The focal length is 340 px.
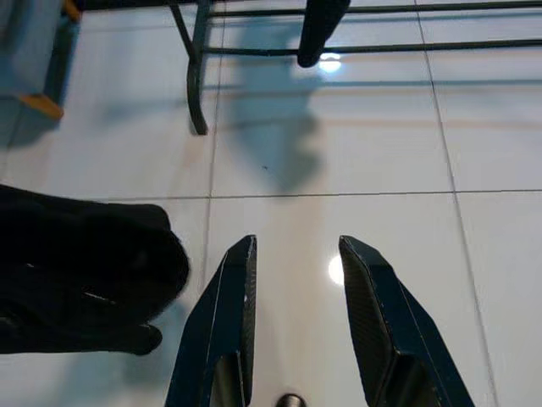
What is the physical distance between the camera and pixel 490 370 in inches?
26.80

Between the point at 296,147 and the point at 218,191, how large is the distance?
9.03 inches

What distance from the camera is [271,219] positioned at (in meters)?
0.824

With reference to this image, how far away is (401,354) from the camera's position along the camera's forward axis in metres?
0.067

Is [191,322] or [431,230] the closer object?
[191,322]

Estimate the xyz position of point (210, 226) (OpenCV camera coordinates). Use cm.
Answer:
(-14.4, 6.4, 82.8)

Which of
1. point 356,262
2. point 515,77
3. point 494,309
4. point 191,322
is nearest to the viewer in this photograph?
point 191,322

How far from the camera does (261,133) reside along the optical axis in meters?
0.903

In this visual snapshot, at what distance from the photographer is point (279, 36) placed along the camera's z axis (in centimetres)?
99.9

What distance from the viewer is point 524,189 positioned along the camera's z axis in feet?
2.624

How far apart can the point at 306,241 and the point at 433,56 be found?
0.625 m

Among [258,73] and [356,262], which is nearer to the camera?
[356,262]

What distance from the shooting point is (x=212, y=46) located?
1.006 metres

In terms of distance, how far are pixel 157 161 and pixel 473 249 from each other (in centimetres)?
79.4

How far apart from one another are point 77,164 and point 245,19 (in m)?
0.643

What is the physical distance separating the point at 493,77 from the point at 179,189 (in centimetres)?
87.3

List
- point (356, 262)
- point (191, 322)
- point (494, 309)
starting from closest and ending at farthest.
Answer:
1. point (191, 322)
2. point (356, 262)
3. point (494, 309)

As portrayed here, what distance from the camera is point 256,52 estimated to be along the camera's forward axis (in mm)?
847

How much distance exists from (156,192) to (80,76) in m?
0.469

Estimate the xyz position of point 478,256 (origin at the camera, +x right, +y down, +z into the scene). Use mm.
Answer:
(464, 125, 757)

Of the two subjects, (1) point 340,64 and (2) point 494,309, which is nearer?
(2) point 494,309

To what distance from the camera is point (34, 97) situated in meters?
0.864

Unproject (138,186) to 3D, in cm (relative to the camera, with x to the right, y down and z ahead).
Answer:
(-33.7, -3.4, 87.6)
